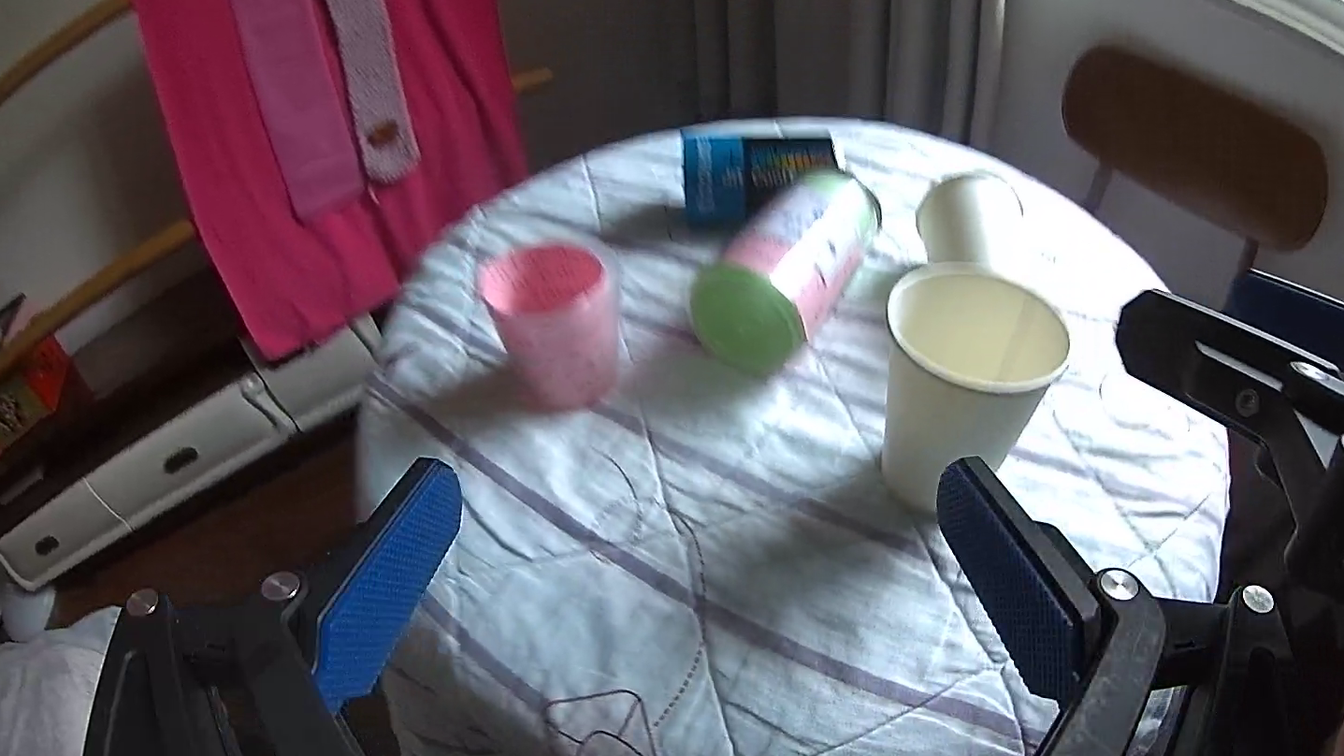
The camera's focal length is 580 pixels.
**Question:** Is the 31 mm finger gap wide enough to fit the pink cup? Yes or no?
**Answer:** no

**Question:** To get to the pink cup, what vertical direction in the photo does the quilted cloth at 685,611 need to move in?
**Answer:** up

